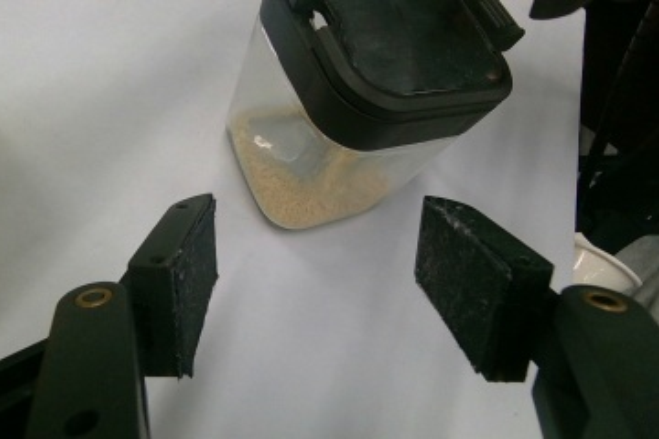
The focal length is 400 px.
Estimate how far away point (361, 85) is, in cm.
10.9
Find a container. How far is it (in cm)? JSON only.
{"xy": [374, 77], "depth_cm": 11.2}
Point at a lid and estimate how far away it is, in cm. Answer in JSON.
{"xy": [396, 66], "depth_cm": 11.8}
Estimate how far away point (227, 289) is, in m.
0.162
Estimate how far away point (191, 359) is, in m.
0.080
